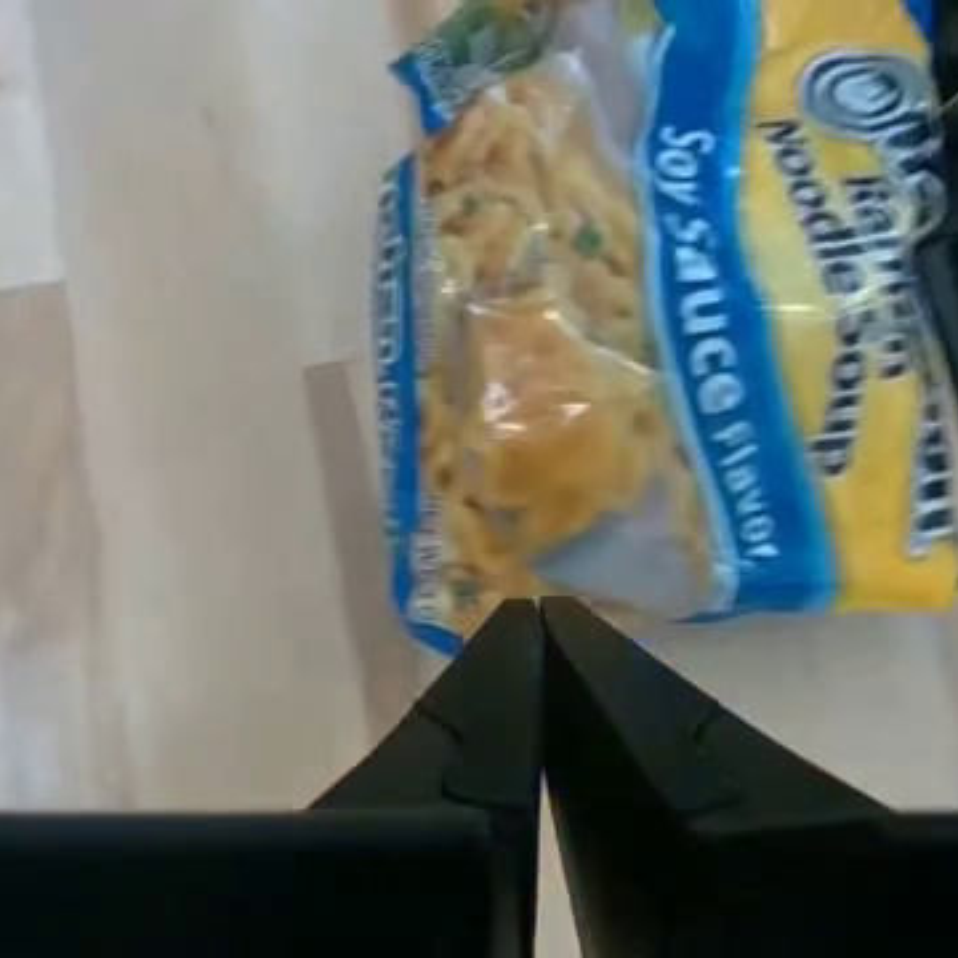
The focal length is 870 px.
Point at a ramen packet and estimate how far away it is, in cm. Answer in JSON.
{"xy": [661, 373], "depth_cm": 13.6}
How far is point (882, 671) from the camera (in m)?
0.18
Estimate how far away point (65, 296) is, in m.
0.17
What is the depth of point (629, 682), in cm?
8.1
